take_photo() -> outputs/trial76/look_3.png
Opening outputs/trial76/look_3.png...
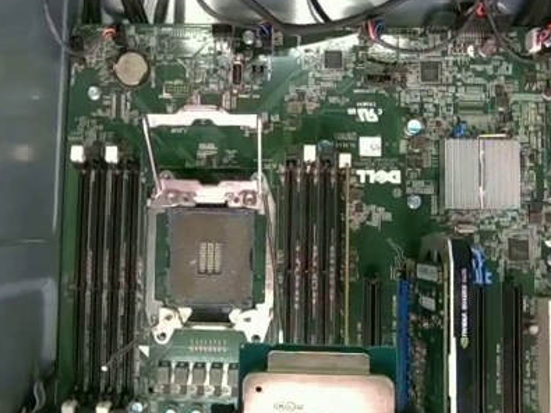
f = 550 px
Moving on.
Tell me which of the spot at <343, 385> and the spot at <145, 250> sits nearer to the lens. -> the spot at <343, 385>
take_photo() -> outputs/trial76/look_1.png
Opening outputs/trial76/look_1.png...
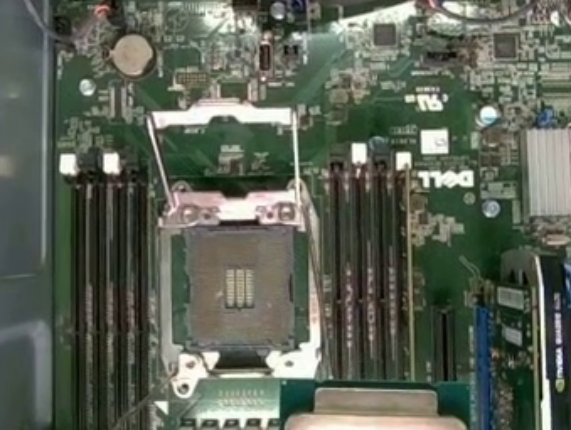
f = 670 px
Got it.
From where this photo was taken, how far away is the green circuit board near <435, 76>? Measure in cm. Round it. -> 32cm
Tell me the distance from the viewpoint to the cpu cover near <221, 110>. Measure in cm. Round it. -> 27cm
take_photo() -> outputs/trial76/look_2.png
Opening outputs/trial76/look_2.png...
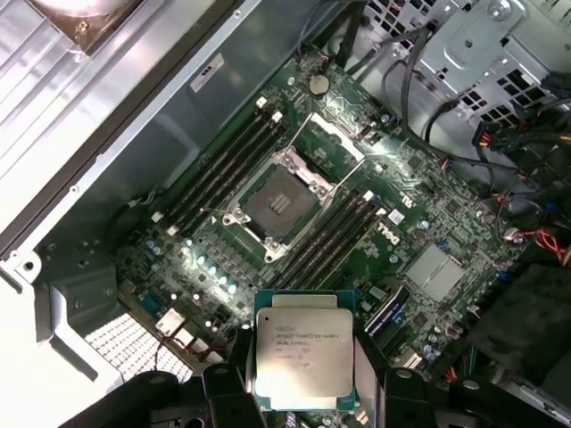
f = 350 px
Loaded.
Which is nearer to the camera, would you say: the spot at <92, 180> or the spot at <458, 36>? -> the spot at <92, 180>
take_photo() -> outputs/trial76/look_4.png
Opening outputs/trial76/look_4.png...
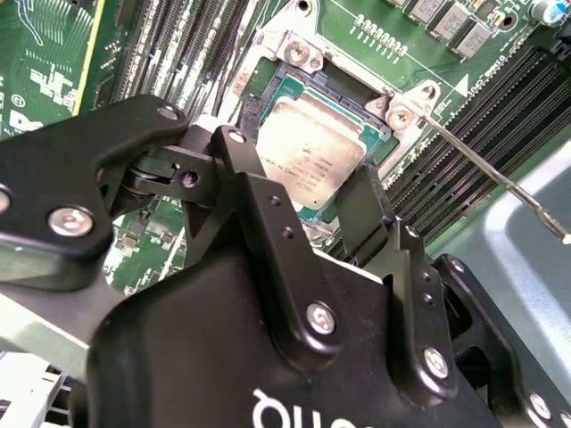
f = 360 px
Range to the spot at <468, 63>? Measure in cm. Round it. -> 13cm
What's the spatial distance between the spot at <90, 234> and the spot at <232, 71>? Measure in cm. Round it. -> 9cm
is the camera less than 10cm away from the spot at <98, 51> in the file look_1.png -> no
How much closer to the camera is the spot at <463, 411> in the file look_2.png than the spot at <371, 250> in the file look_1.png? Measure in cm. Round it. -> 22cm
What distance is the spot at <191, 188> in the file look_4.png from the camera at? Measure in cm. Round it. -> 11cm
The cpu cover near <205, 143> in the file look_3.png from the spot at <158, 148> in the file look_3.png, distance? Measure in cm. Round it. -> 3cm
